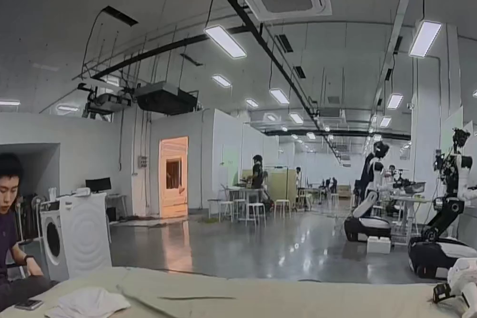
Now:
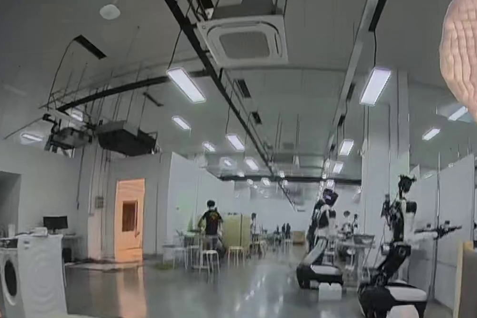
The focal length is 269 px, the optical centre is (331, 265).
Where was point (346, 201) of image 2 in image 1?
[394, 156]
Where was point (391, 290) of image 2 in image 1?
[442, 246]
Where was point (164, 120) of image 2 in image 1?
[204, 79]
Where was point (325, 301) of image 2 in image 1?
[374, 255]
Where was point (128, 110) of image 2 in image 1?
[166, 71]
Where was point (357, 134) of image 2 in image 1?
[406, 88]
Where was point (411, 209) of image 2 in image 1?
[466, 163]
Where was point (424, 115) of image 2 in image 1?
[475, 71]
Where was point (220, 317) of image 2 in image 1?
[265, 268]
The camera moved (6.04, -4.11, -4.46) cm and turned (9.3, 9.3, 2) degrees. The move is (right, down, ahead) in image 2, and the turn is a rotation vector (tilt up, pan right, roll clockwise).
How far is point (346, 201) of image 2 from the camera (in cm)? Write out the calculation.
In image 1: (394, 156)
Lens distortion: too large to triangulate
Estimated depth ≈ 712.9 cm
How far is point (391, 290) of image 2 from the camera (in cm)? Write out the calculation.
In image 1: (442, 246)
Lens distortion: too large to triangulate
Estimated depth ≈ 266.8 cm
